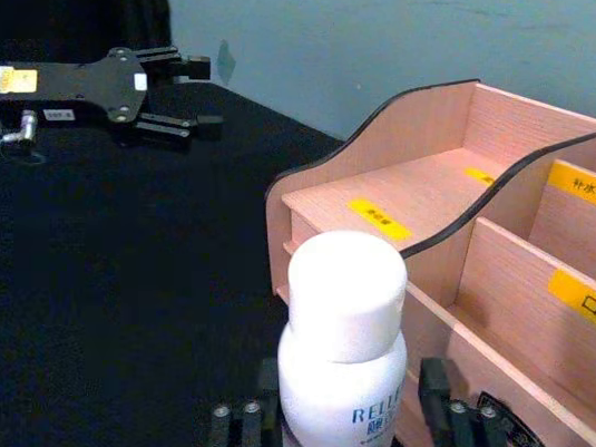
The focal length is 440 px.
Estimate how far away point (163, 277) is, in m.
0.349
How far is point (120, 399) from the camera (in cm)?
25.5
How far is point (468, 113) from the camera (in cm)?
35.3
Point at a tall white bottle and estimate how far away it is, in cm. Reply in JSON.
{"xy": [342, 347], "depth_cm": 12.5}
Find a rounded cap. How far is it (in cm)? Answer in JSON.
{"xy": [348, 274], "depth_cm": 12.5}
